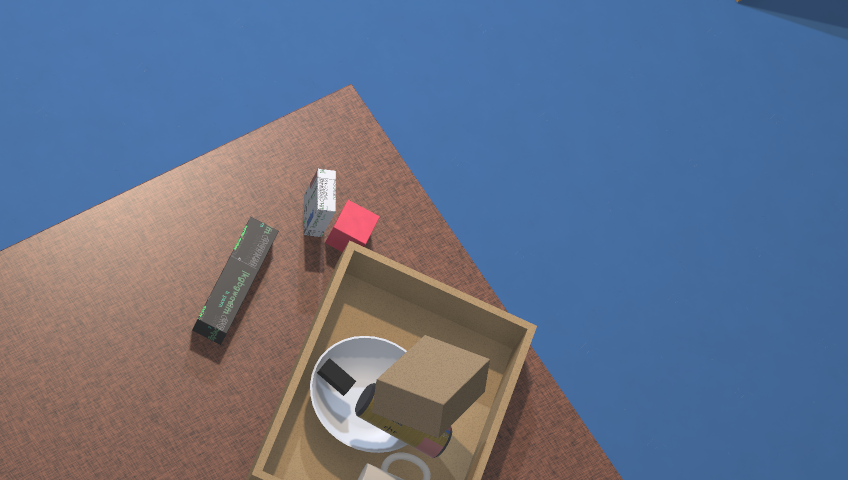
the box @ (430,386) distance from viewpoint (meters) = 3.7
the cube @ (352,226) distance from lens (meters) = 3.9
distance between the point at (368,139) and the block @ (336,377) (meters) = 0.4
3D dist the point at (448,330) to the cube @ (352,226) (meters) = 0.2
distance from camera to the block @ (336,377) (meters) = 3.8
